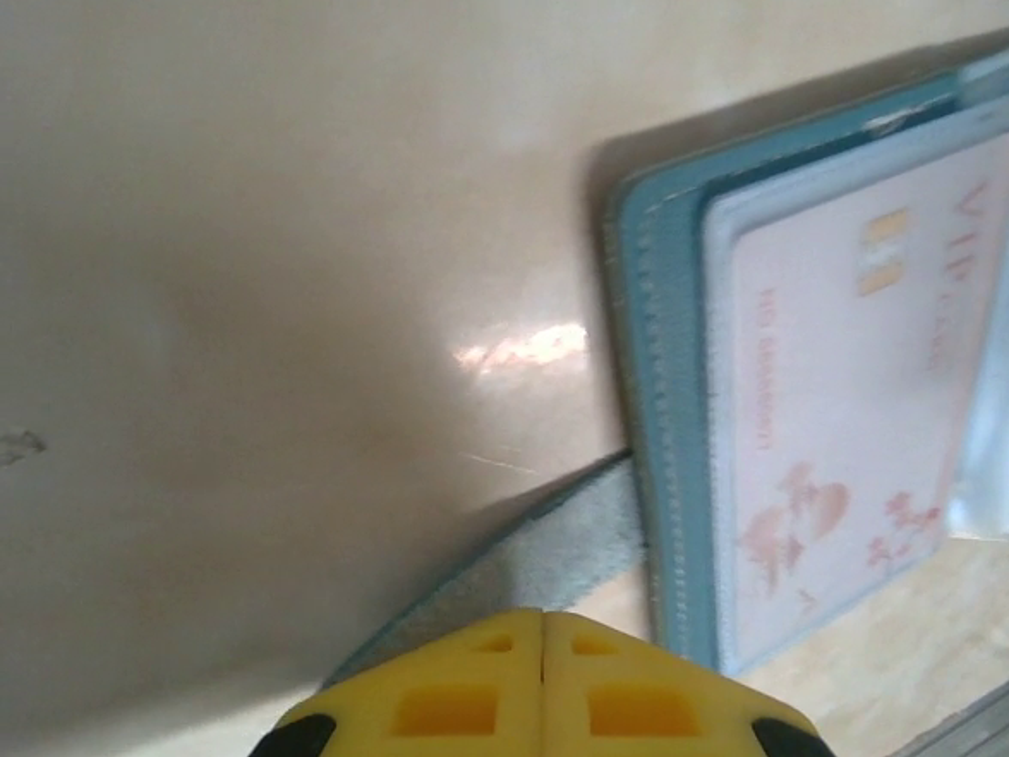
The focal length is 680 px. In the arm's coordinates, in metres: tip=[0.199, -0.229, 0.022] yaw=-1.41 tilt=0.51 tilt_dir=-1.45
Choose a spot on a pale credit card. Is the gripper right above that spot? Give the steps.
Pale credit card: at (851, 411)
Going straight down, the gripper lands at: (514, 605)
Error right in the image ≈ 0.058 m
Error up in the image ≈ 0.021 m
Image right, in the arm's axes = (cos(yaw), sin(yaw)) = (cos(-1.41), sin(-1.41)) = (0.160, -0.987)
Image up, in the arm's axes = (-sin(yaw), cos(yaw)) = (0.987, 0.160)
Move = error right * image right + error up * image up = 0.058 * (0.160, -0.987) + 0.021 * (0.987, 0.160) = (0.030, -0.054) m
Goal = tip + move = (0.199, -0.229) + (0.030, -0.054) = (0.229, -0.283) m
Distance to move = sqrt(0.030^2 + (-0.054)^2) = 0.062 m
Lined up (within 0.02 m)? 0.062 >= 0.02, so no
